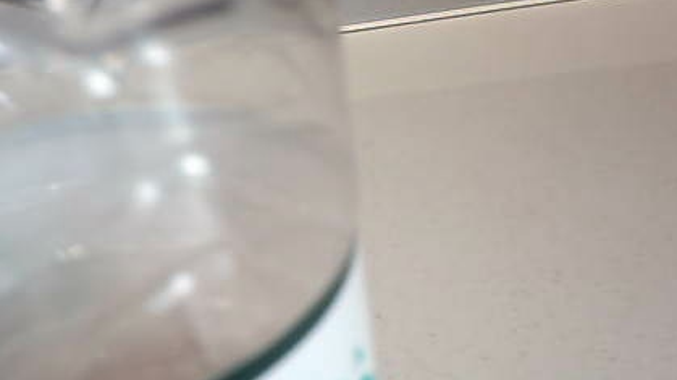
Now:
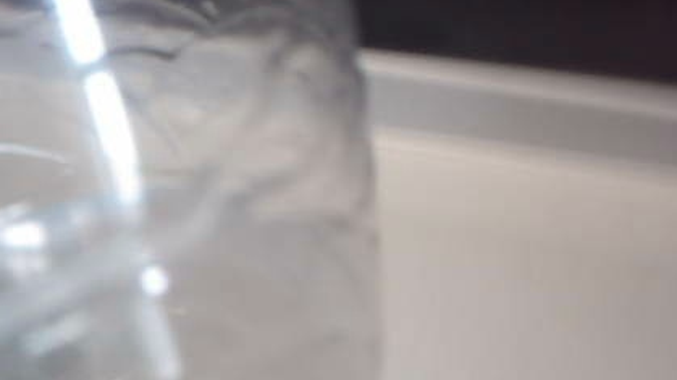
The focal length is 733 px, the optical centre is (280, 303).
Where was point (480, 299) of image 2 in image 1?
[432, 155]
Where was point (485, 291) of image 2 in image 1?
[436, 146]
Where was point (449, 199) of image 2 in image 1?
[385, 73]
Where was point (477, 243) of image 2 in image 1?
[420, 105]
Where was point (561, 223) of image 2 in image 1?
[500, 64]
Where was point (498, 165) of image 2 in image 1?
[427, 28]
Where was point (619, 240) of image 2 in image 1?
[560, 62]
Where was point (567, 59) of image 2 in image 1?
out of view
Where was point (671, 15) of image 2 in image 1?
out of view
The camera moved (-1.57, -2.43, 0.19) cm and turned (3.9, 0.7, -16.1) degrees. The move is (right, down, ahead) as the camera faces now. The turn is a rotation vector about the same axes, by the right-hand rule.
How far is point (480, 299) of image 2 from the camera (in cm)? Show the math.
Same point in image 1: (432, 155)
Lens distortion: small
Corrected for the turn = (432, 155) rotated by (-3.9, -0.7, 16.1) degrees = (449, 252)
Shift in y = 252 − 299 = -47 px
Pixels from centre = 252 − 303 = -51 px
Depth = (focal length × move down − pixels from centre × move ahead) / shift = (733 × (-2.43) − (-51) × 0.19) / (-47) = (-1781.19 − (-9.69)) / (-47) = -1771.5 / (-47) = 37.7 cm
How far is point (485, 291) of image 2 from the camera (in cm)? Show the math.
Same point in image 1: (436, 146)
Lens distortion: small
Corrected for the turn = (436, 146) rotated by (-3.9, -0.7, 16.1) degrees = (455, 245)
Shift in y = 245 − 291 = -46 px
Pixels from centre = 245 − 303 = -58 px
Depth = (focal length × move down − pixels from centre × move ahead) / shift = (733 × (-2.43) − (-58) × 0.19) / (-46) = (-1781.19 − (-11.02)) / (-46) = -1770.17 / (-46) = 38.5 cm
